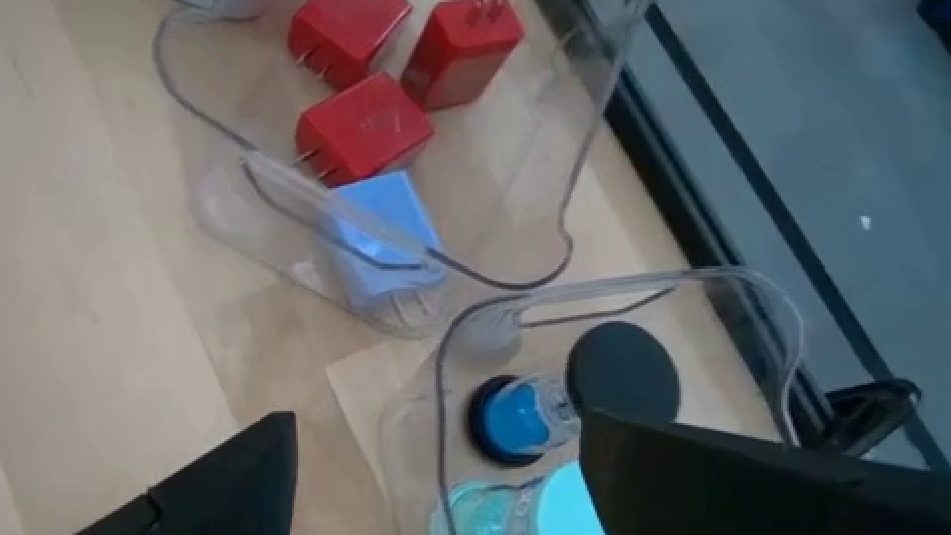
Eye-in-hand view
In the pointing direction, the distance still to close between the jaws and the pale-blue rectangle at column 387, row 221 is 0.22 m.
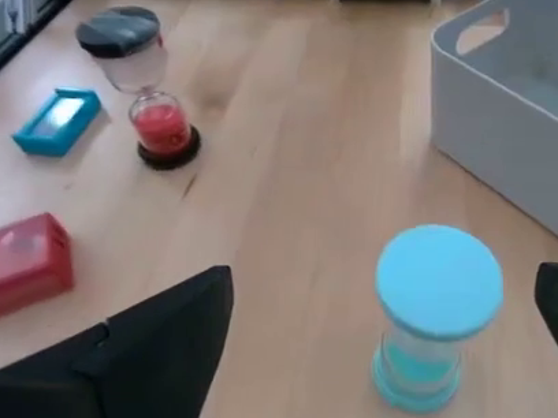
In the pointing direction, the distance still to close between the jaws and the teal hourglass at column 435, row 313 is 0.03 m.
